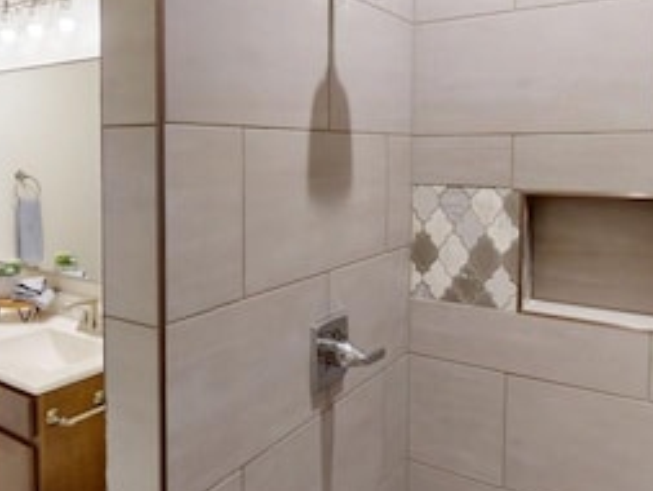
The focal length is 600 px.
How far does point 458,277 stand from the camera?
1.43 metres

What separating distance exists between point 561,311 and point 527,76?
50 cm

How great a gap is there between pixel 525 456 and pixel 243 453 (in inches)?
28.3

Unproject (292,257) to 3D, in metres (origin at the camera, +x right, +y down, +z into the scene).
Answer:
(-0.07, 0.02, 1.04)

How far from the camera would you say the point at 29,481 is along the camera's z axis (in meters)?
1.73

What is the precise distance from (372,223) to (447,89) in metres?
0.36

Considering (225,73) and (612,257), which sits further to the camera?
(612,257)

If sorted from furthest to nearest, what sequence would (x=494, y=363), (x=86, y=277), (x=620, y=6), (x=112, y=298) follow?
(x=86, y=277) > (x=494, y=363) > (x=620, y=6) > (x=112, y=298)

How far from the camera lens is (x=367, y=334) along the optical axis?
4.31 ft

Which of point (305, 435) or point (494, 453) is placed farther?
point (494, 453)

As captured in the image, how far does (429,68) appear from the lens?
138cm

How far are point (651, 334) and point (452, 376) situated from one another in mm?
407

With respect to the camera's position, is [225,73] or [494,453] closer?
[225,73]

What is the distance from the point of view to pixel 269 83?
93cm

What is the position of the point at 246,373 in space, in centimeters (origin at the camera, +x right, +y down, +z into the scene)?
(-13, 19, 94)

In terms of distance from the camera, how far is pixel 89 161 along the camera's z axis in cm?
225

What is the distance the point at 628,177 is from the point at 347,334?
0.62 metres

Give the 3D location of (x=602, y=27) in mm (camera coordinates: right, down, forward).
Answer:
(527, -434, 1215)

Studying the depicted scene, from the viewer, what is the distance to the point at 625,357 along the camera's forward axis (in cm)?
129

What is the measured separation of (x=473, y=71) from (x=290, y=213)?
0.60 m

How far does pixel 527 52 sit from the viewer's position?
128cm

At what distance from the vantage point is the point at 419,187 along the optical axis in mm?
1451

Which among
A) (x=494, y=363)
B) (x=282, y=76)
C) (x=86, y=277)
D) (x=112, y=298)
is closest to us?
(x=112, y=298)
